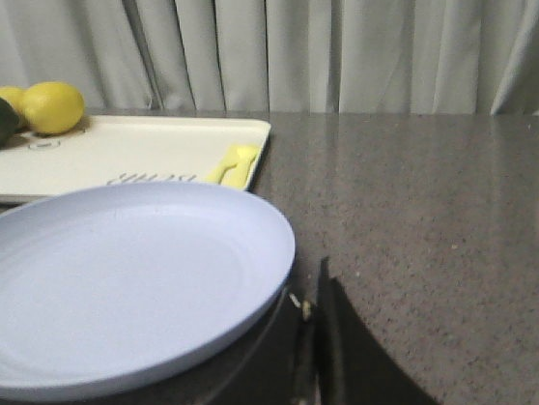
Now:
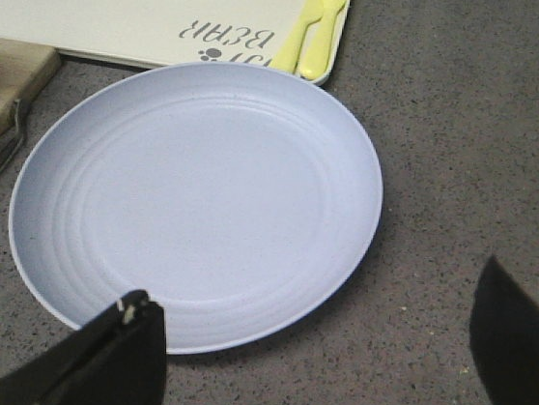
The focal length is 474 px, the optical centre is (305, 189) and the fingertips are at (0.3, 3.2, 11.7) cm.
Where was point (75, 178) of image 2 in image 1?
out of view
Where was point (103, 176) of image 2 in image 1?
[12, 280]
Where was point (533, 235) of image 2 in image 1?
[445, 280]
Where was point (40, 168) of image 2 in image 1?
out of view
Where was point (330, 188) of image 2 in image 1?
[250, 262]
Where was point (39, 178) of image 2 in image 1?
out of view
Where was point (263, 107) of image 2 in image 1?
[183, 214]
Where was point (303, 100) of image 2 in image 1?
[222, 203]
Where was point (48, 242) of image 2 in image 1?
out of view
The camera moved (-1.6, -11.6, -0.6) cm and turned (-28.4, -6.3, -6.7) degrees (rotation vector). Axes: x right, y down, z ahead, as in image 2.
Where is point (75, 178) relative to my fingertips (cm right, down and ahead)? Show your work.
In image 1: out of view, so can't triangulate
Estimated depth ≈ 32.1 cm
Right of the camera ≈ -15.4 cm
Down from the camera ≈ -0.8 cm
From the fingertips = (right, down, depth) − fingertips = (-15.4, -0.8, 32.1) − (0.3, 3.2, 11.7) = (-15.7, -4.0, 20.4) cm
If I closed now, would that point be between the fingertips? no
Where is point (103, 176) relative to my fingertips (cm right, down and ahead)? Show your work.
In image 1: (12, 280)
Lens distortion: small
Corrected for the turn = (12, 280) rotated by (28.4, 6.3, 6.7) degrees = (74, 9)
Disparity in y = 9 − 176 = -167 px
Pixels from centre = 9 − 189 = -180 px
Depth = (focal length × move down − pixels from centre × move ahead) / disparity = (474 × (-11.6) − (-180) × (-0.6)) / (-167) = (-5498.4 − 108) / (-167) = -5606.4 / (-167) = 33.6 cm
Right of the camera ≈ -14.1 cm
Down from the camera ≈ -0.9 cm
From the fingertips = (right, down, depth) − fingertips = (-14.1, -0.9, 33.6) − (0.3, 3.2, 11.7) = (-14.4, -4.1, 21.9) cm
If I closed now, would that point be between the fingertips? no
